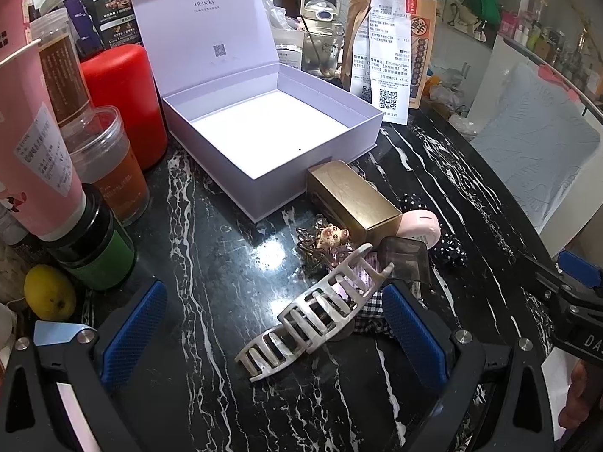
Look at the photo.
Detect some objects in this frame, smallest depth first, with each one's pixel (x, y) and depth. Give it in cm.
- green jar: [98, 251], 17.4 cm
- clear plastic jar: [103, 157], 19.2 cm
- red container: [121, 77], 21.4 cm
- black polka dot scrunchie: [448, 250], 21.9 cm
- gold box: [345, 198], 22.9 cm
- white paper receipt: [360, 87], 39.1 cm

